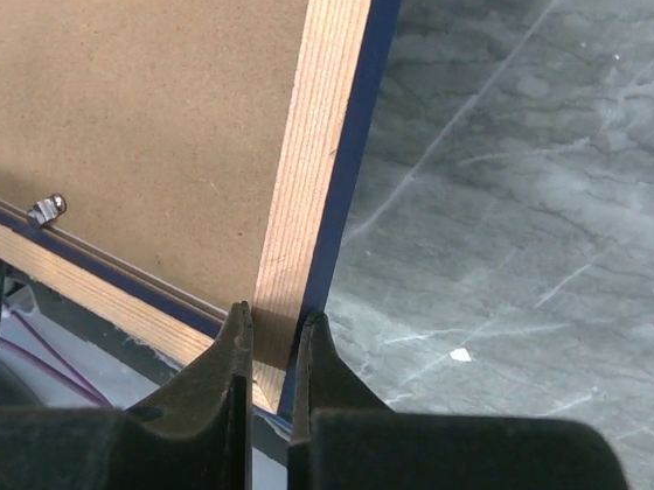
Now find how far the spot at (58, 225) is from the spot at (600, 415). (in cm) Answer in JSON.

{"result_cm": 24.6}

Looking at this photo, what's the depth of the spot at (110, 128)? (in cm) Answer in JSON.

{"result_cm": 17.0}

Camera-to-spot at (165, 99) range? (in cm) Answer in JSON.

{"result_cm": 15.7}

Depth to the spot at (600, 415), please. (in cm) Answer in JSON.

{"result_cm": 23.2}

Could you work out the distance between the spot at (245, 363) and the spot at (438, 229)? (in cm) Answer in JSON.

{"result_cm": 14.2}

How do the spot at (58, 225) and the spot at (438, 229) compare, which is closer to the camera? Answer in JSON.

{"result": "spot at (58, 225)"}

